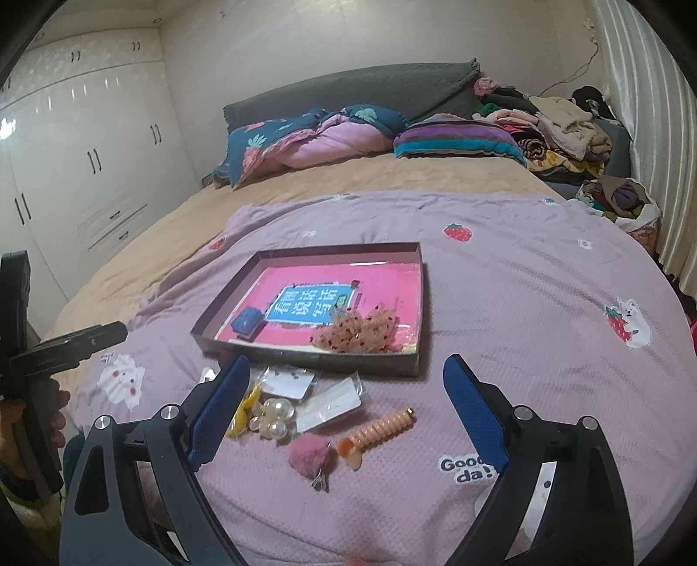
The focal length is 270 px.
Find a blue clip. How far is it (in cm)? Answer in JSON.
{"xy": [248, 321], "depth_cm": 35.0}
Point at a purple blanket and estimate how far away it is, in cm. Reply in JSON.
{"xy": [523, 305], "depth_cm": 30.1}
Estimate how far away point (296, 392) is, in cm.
26.3
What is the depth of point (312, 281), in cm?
44.4
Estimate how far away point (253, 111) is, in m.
1.837
